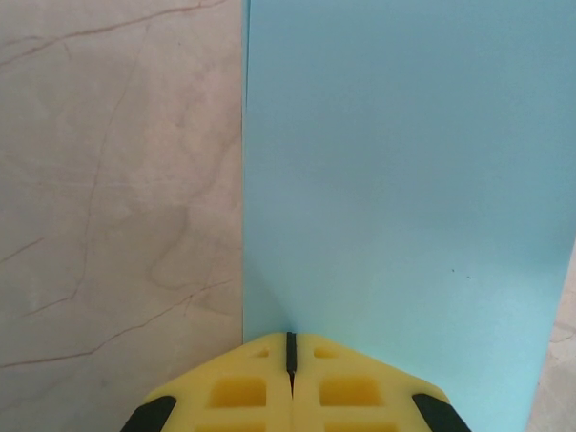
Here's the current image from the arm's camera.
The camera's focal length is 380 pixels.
1. Give the range difference of the surface at 388,327 relative to the surface at 231,149. Measure in millimetres. Use a full sentence.
The depth gap between the surface at 231,149 and the farther surface at 388,327 is 36 millimetres.
2. distance camera the surface at 107,28
Measure in millimetres. Use a full sentence.
Measured from the camera, the surface at 107,28 is 61 millimetres away.
3. Would the surface at 166,131 be farther from the viewpoint than the surface at 376,272? Yes or no?
no
4. Would you say the surface at 516,62 is behind the surface at 56,156, depth-wise, from the camera's view? Yes or no?
yes
5. what is distance between the surface at 388,327 and the surface at 376,272
Measure in millimetres. Use a full sentence.
A string stretched from the surface at 388,327 to the surface at 376,272 would measure 20 millimetres.
6. From the surface at 231,149, how far is the surface at 516,62? Measure in millimetres. Use a full sentence.
A string stretched from the surface at 231,149 to the surface at 516,62 would measure 99 millimetres.
